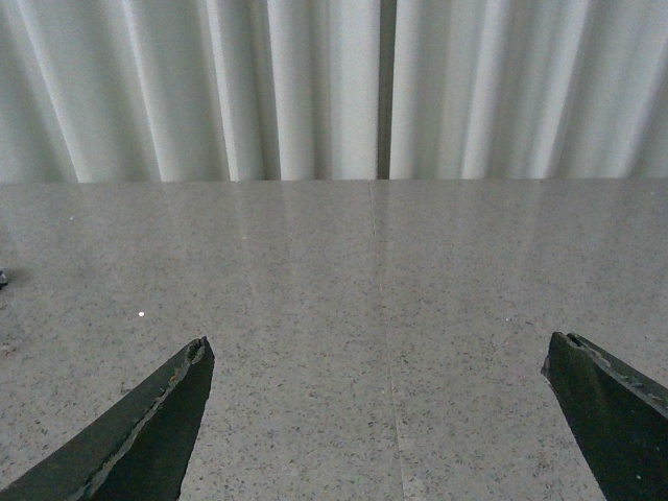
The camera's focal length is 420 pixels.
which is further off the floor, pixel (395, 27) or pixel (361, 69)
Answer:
Pixel (395, 27)
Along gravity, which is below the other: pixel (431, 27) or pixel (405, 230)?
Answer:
Pixel (405, 230)
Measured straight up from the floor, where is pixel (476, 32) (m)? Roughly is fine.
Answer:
Roughly 0.21 m
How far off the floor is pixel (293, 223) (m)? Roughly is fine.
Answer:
Roughly 0.00 m
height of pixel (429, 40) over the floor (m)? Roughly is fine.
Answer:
Roughly 0.20 m
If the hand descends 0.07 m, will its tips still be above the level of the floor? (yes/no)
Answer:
Yes
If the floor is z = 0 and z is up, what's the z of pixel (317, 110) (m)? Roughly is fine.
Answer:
Roughly 0.10 m
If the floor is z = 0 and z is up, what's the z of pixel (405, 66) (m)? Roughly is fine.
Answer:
Roughly 0.17 m
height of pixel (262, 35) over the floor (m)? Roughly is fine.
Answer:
Roughly 0.21 m
